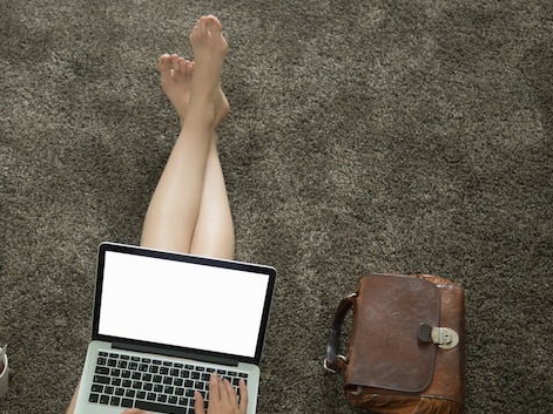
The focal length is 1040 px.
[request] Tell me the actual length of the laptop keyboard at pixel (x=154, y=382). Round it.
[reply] 0.3 m
